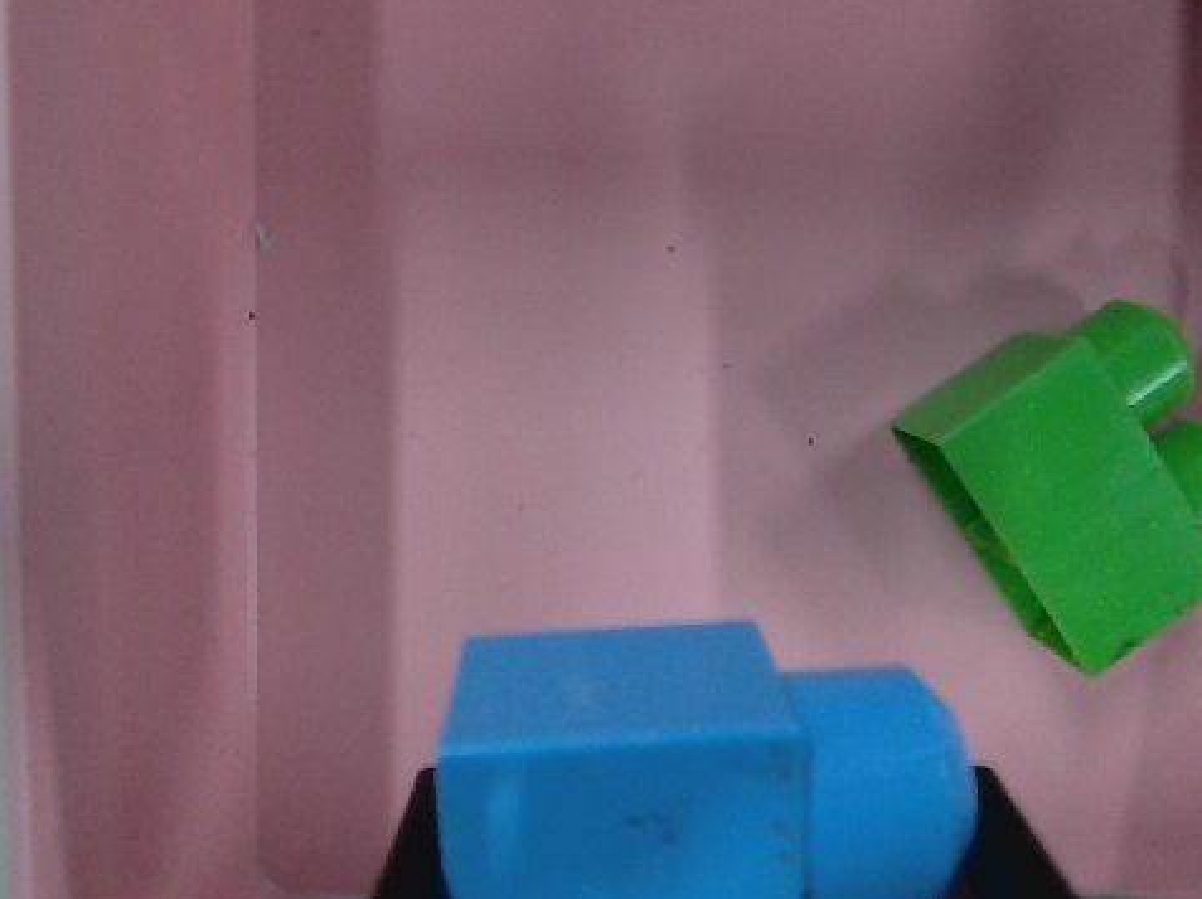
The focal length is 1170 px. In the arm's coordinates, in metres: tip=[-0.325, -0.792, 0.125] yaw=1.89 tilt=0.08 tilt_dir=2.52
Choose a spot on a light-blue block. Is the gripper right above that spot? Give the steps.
Light-blue block: pixel (618, 766)
Going straight down, the gripper lands at: (719, 813)
Offset right in the image ≈ -0.015 m
Offset up in the image ≈ 0.021 m
Image right, in the arm's axes = (cos(yaw), sin(yaw)) = (cos(1.89), sin(1.89)) = (-0.314, 0.949)
Image up, in the arm's axes = (-sin(yaw), cos(yaw)) = (-0.949, -0.314)
Move = offset right × image right + offset up × image up = -0.015 × (-0.314, 0.949) + 0.021 × (-0.949, -0.314) = (-0.015, -0.021) m
New position = tip + move = (-0.325, -0.792) + (-0.015, -0.021) = (-0.340, -0.813) m
Distance to move = √((-0.015)² + (-0.021)²) = 0.026 m
Lined up (within 0.02 m)? 0.026 ≥ 0.02, so no
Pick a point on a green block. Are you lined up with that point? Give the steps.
Green block: pixel (1094, 517)
Going straight down, the gripper lands at: (719, 813)
Offset right in the image ≈ 0.089 m
Offset up in the image ≈ 0.025 m
Image right, in the arm's axes = (cos(yaw), sin(yaw)) = (cos(1.89), sin(1.89)) = (-0.314, 0.949)
Image up, in the arm's axes = (-sin(yaw), cos(yaw)) = (-0.949, -0.314)
Move = offset right × image right + offset up × image up = 0.089 × (-0.314, 0.949) + 0.025 × (-0.949, -0.314) = (-0.052, 0.077) m
New position = tip + move = (-0.325, -0.792) + (-0.052, 0.077) = (-0.377, -0.715) m
Distance to move = √((-0.052)² + 0.077²) = 0.093 m
Lined up (within 0.02 m)? 0.093 ≥ 0.02, so no
